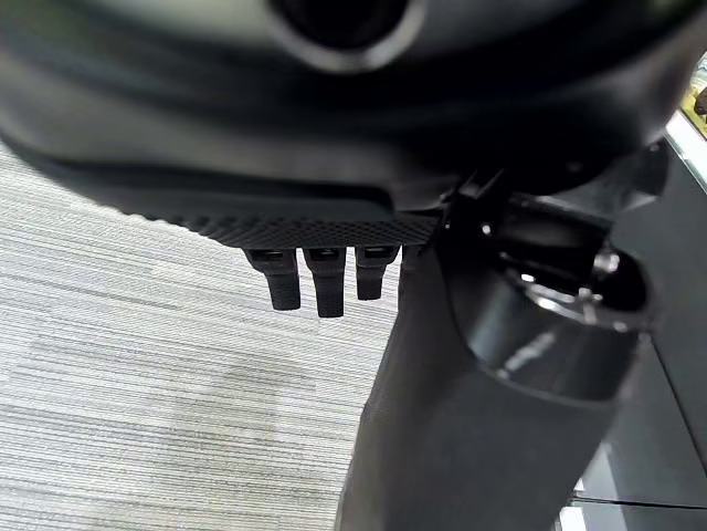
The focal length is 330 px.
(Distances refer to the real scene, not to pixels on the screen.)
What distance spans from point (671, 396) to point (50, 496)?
1.021m

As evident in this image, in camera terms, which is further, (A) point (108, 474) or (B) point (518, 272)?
(A) point (108, 474)

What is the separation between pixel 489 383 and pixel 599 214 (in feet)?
0.127

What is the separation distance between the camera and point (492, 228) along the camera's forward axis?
0.070 m

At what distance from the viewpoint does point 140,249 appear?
51.9 cm

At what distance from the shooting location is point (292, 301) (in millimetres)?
167

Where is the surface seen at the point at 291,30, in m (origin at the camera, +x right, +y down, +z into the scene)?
(-0.011, -0.033, 0.045)

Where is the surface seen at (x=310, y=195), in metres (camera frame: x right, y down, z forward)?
(-0.012, -0.016, 0.066)

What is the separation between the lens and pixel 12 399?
15.01 inches

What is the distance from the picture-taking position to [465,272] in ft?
0.239

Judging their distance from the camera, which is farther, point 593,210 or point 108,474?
point 108,474

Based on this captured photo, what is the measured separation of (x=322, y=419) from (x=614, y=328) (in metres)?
0.471

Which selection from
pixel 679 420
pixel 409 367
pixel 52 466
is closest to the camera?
pixel 409 367

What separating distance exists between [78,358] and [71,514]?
6.86 inches

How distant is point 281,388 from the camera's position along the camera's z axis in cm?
48.2

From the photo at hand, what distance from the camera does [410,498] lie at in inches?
3.50

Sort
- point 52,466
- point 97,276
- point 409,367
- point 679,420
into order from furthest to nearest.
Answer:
point 679,420 → point 97,276 → point 52,466 → point 409,367

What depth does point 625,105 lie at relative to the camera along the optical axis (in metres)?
0.052

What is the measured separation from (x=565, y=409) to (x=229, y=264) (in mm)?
553

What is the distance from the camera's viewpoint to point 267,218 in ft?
0.248

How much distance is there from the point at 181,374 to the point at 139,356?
0.193ft

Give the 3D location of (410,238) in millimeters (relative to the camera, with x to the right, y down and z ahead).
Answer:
(11, -11, 89)

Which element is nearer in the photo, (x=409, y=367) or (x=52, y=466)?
(x=409, y=367)
